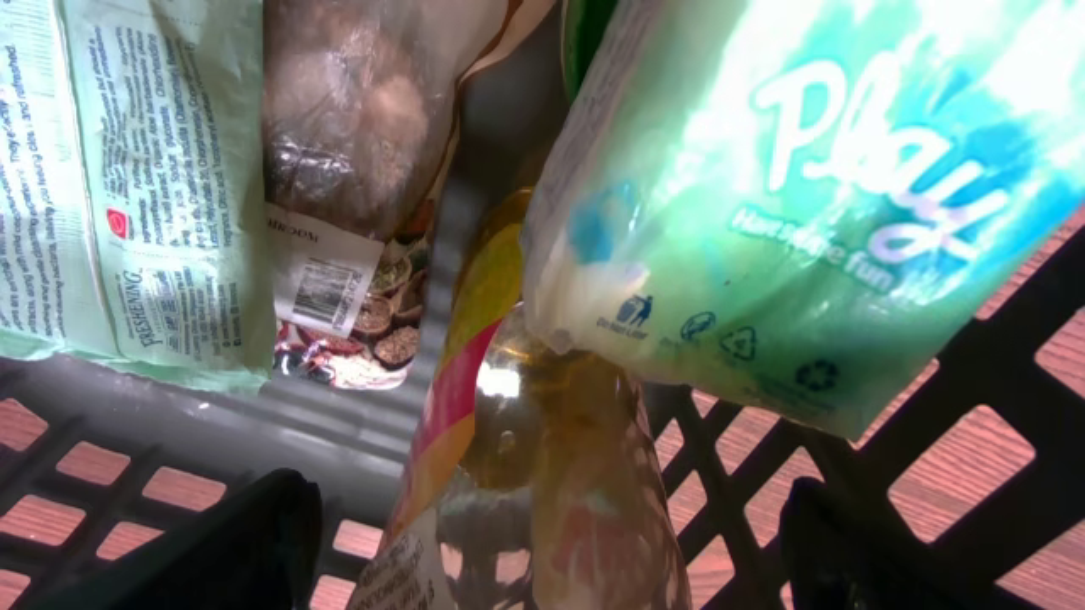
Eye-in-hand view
Q1. Is the barcode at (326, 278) farther from the right or left edge of the photo?
A1. right

Q2. If things can only be pushed leftward in the camera's view, which of the mint green packet at (816, 175) or the barcode should be pushed to widen the gap between them?
A2. the barcode

Q3. If someone wrongly assumed the mint green packet at (816, 175) and the barcode were equally far from the camera, would they underestimate or overestimate how big the barcode is compared with the mint green packet at (816, 175)?
A3. underestimate

Q4. Which of the barcode or the mint green packet at (816, 175) could a straight wire from the camera reach only using the longer length?
A4. the barcode

